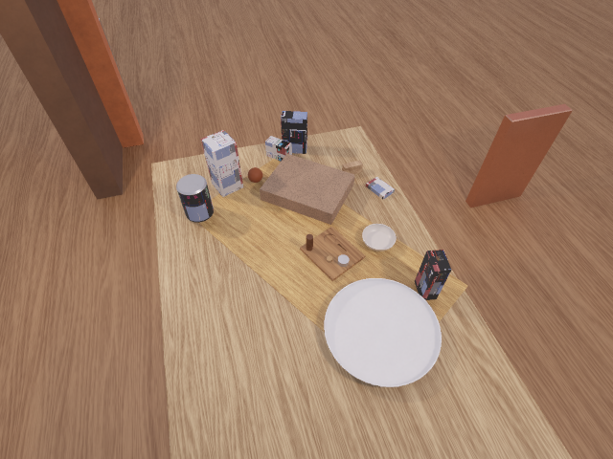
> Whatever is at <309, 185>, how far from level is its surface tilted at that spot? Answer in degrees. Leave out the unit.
0
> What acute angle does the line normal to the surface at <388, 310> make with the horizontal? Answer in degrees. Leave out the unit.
90
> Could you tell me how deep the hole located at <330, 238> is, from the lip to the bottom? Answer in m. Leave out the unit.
0.003
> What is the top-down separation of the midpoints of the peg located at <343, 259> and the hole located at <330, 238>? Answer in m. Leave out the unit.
0.077
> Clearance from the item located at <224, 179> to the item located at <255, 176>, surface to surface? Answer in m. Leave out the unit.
0.022
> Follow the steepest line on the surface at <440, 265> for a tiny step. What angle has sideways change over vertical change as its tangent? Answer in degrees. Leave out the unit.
88
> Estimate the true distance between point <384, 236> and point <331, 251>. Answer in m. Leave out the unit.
0.144
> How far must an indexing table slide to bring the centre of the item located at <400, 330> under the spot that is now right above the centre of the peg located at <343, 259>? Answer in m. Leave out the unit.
0.188
